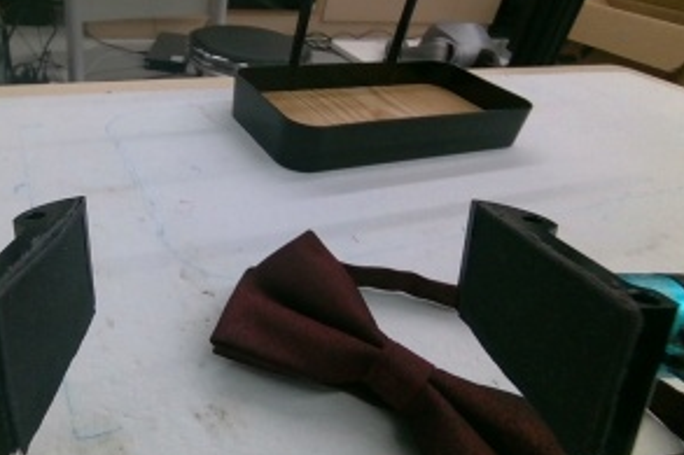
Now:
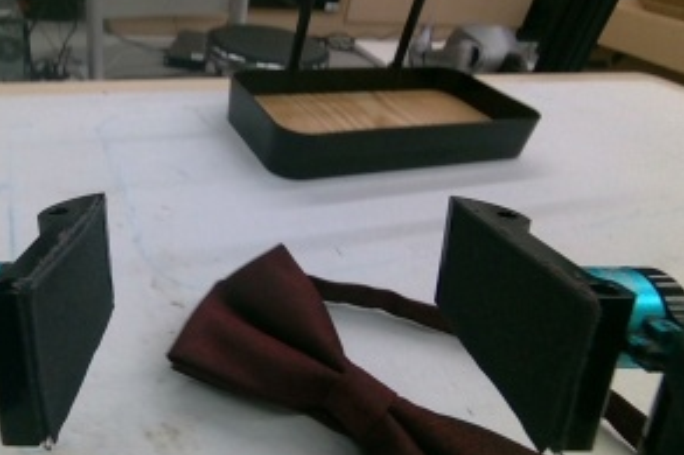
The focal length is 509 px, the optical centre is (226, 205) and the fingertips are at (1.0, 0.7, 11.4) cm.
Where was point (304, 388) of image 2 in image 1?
[346, 364]
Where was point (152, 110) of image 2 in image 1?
[158, 109]
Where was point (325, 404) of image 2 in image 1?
[365, 379]
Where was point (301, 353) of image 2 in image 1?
[340, 331]
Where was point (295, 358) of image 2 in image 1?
[335, 336]
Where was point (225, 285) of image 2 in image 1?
[258, 271]
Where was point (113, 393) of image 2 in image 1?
[157, 378]
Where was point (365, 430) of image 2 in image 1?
[406, 401]
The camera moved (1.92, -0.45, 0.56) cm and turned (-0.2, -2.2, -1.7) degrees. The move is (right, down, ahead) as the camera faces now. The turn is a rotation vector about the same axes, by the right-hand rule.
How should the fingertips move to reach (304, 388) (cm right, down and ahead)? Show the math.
In image 1: (346, 364)
Lens distortion: small
Corrected for the turn = (346, 364) rotated by (0.2, 2.2, 1.7) degrees = (362, 367)
Disparity in x = 362 − 304 = 58 px
Pixels from centre = 362 − 226 = 136 px
Depth = (focal length × move right − pixels from centre × move ahead) ÷ disparity = (509 × 1.92 − 136 × 0.56) ÷ 58 = (977.28 − 76.16) ÷ 58 = 901.12 ÷ 58 = 15.5 cm
Right of the camera = (x − centre x) × depth ÷ focal length = (304 − 226) × 15.5 ÷ 509 = 2.4 cm
Down from the camera = (y − centre y) × depth ÷ focal length = (388 − 205) × 15.5 ÷ 509 = 5.6 cm
From the fingertips = (right, down, depth) − fingertips = (2.4, 5.6, 15.5) − (1.0, 0.7, 11.4) = (1.4, 4.9, 4.1) cm
Between the fingers? no
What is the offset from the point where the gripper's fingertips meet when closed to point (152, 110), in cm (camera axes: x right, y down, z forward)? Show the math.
In image 1: (158, 109)
Lens distortion: small
Corrected for the turn = (158, 109) rotated by (0.2, 2.2, 1.7) degrees = (181, 106)
Disparity in x = 181 − 152 = 29 px
Pixels from centre = 181 − 226 = -45 px
Depth = (focal length × move right − pixels from centre × move ahead) ÷ disparity = (509 × 1.92 − (-45) × 0.56) ÷ 29 = (977.28 − (-25.2)) ÷ 29 = 1002.48 ÷ 29 = 34.6 cm
Right of the camera = (x − centre x) × depth ÷ focal length = (152 − 226) × 34.6 ÷ 509 = -5.0 cm
Down from the camera = (y − centre y) × depth ÷ focal length = (110 − 205) × 34.6 ÷ 509 = -6.5 cm
From the fingertips = (right, down, depth) − fingertips = (-5.0, -6.5, 34.6) − (1.0, 0.7, 11.4) = (-6.0, -7.2, 23.2) cm
Between the fingers? no
